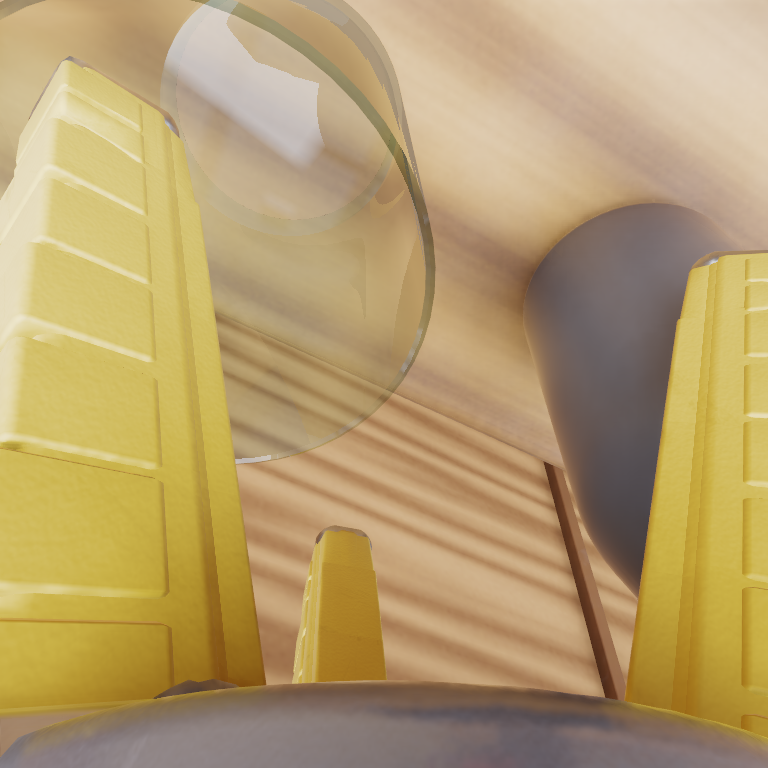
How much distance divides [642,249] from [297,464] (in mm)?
470

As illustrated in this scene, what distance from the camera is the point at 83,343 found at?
60 mm

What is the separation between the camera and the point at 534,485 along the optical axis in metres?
0.769

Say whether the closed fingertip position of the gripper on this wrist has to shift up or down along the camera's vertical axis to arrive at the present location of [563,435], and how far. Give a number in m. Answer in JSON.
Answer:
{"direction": "down", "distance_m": 0.020}

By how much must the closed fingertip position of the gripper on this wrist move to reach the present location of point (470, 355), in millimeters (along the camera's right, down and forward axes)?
(27, -3, 82)

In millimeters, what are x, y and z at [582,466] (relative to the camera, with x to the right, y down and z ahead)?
(44, 18, 134)

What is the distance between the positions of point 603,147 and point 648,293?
0.056 metres

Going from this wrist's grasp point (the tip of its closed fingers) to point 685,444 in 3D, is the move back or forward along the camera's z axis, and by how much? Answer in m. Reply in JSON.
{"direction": "back", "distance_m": 0.052}

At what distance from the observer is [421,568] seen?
57.1 centimetres

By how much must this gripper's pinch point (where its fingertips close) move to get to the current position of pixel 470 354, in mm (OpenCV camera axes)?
(27, -3, 82)

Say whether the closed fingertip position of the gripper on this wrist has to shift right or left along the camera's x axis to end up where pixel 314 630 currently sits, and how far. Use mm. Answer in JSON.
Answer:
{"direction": "left", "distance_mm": 19}

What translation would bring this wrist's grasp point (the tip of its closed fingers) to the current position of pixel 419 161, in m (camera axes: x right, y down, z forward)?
(0.006, -0.057, 0.042)

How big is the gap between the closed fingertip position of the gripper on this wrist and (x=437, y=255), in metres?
0.070

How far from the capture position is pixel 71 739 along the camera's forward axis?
3.3cm

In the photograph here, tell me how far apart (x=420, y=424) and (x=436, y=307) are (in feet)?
1.772

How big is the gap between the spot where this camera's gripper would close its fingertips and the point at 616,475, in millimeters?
52

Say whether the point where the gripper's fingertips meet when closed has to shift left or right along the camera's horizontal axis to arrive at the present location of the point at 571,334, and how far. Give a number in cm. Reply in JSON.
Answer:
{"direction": "right", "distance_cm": 4.4}

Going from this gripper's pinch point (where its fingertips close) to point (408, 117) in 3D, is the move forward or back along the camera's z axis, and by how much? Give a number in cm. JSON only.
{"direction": "forward", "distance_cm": 3.5}

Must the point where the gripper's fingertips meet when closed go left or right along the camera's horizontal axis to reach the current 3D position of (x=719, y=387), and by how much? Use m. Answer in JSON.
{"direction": "right", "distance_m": 0.044}

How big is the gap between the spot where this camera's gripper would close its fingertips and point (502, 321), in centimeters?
8.3
